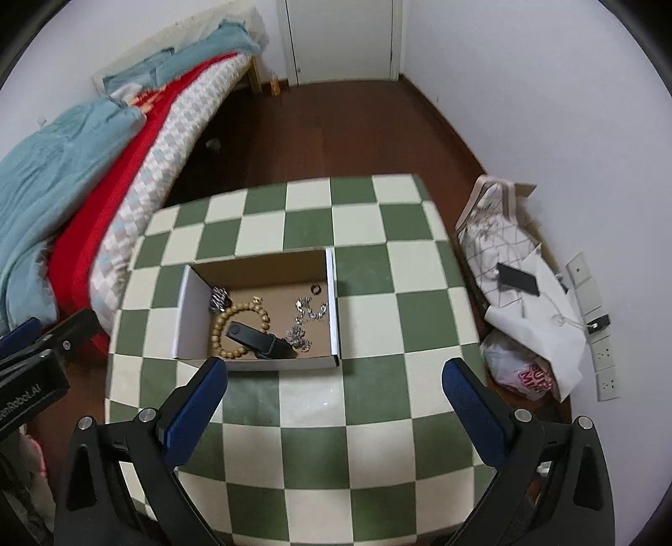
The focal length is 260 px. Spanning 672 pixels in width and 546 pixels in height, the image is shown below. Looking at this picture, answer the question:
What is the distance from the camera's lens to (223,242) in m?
0.377

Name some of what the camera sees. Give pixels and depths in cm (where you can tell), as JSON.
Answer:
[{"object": "red-printed plastic bag", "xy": [525, 376], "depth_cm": 50.6}, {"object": "phone", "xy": [517, 279], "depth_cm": 57.1}, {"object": "wooden bead bracelet", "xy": [234, 318]}, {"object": "small dark ring", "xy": [315, 289]}, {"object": "open cardboard box", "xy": [260, 265], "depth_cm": 29.4}]

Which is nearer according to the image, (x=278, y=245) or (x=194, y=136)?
(x=278, y=245)

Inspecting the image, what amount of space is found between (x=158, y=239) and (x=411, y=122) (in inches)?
57.71

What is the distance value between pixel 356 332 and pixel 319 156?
106.4 centimetres

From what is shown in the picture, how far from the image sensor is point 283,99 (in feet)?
4.943

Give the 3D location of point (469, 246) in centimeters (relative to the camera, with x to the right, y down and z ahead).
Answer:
(37.9, -10.9, 65.2)

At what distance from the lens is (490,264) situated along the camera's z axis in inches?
23.59

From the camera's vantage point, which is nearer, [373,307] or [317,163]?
[373,307]

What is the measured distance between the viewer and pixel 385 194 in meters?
0.404

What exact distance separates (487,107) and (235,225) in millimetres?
1130

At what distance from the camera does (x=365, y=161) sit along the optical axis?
3.589 ft

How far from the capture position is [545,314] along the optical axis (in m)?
0.502

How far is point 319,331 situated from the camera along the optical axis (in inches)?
12.10

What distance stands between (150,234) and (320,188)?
340mm

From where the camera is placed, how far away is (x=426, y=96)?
4.346ft

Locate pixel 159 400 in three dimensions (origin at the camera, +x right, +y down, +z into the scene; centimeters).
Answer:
(-23.9, 15.7, 27.0)
